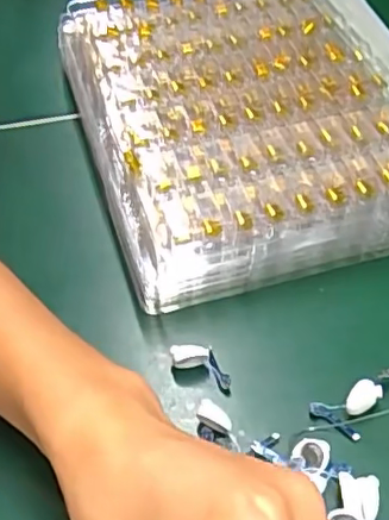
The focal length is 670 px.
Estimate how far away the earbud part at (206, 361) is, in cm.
34.2
